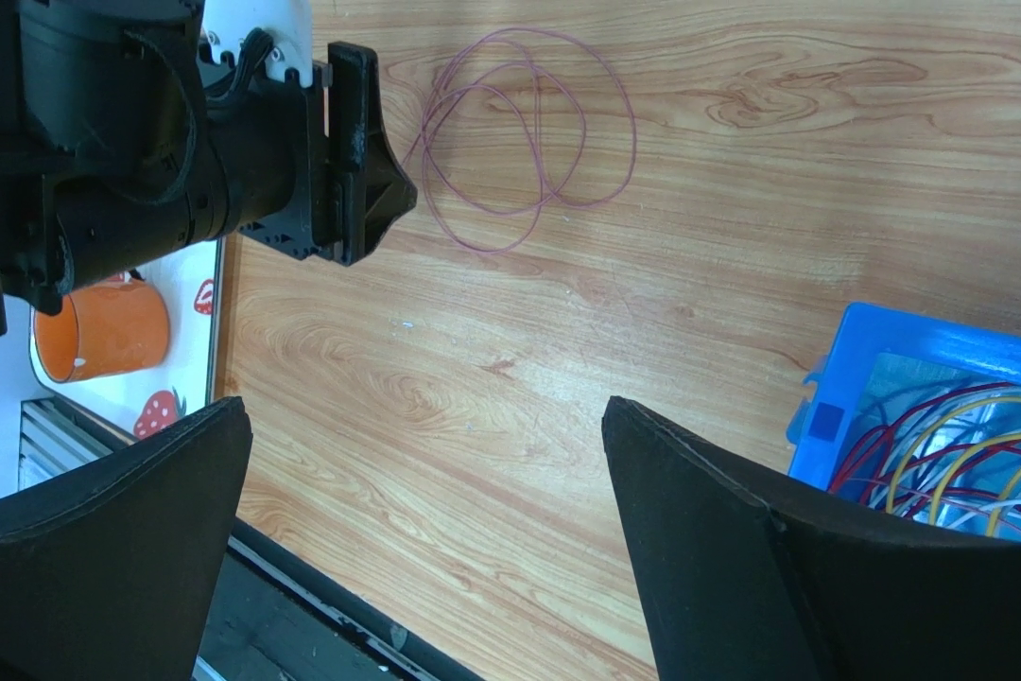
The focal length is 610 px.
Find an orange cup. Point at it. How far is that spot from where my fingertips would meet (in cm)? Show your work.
Where the fingertips would meet: at (424, 408), depth ≈ 14.9 cm
Orange cup: at (105, 339), depth ≈ 51.5 cm
Forward = object depth - fingertip depth = 51.5 - 14.9 = 36.6 cm
Right of the fingertips ≈ -27.3 cm
Down from the fingertips ≈ -1.6 cm
Straight-line distance = √(forward² + right² + down²) = √(36.6² + (-27.3)² + (-1.6)²) = 45.7 cm
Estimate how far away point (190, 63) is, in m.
0.175
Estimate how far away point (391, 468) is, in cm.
42.7
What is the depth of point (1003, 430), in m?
0.230
